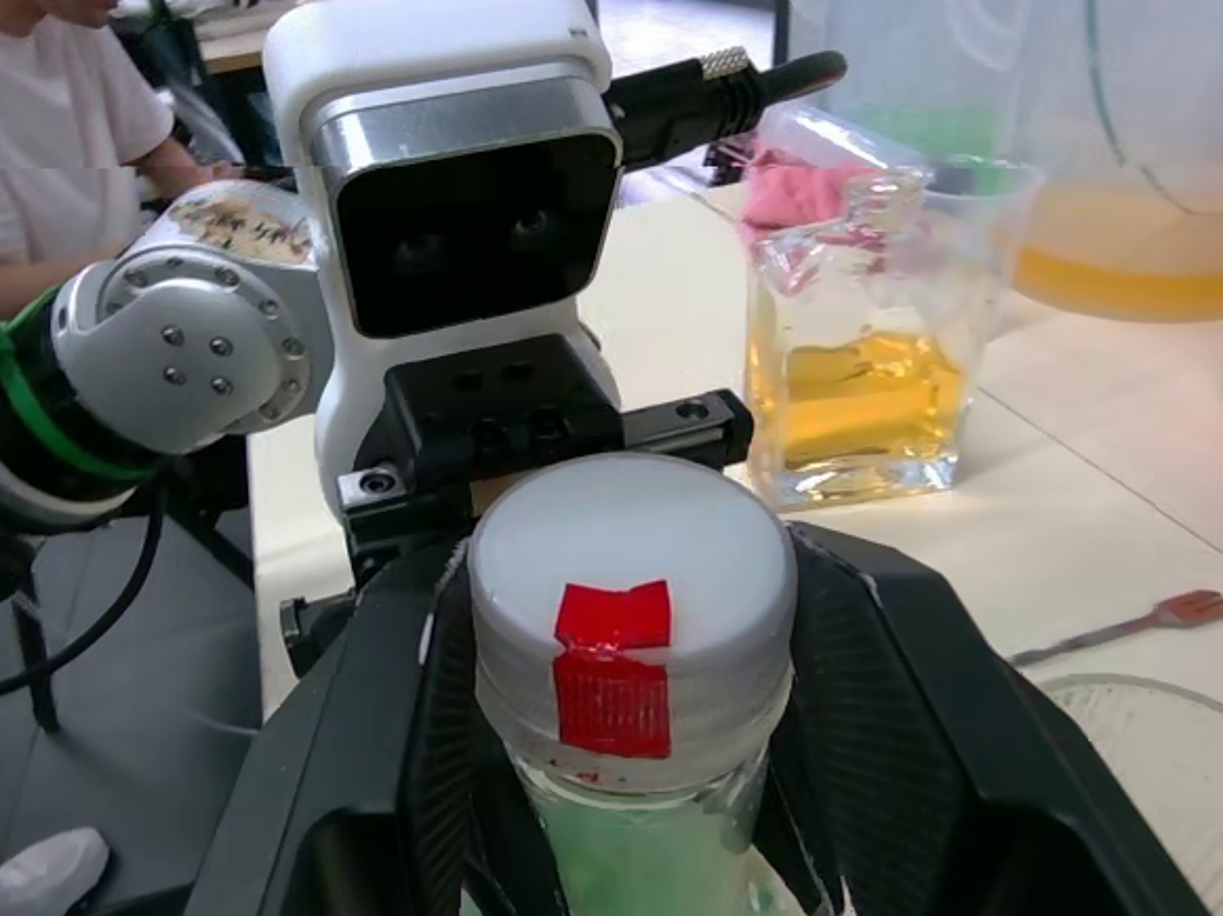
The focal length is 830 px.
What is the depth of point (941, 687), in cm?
6.3
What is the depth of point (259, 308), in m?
0.22
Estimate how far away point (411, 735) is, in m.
0.06
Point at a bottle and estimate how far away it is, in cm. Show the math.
Pixel: (640, 763)
Edges: (500, 733), (772, 732)
Size in the image = √((772 - 500)² + (733 - 732)²) = 272 px
Actual size ≈ 3.1 cm
Depth = focal length · actual size / size in the image = 830 · 3.1 / 272 = 9.5 cm
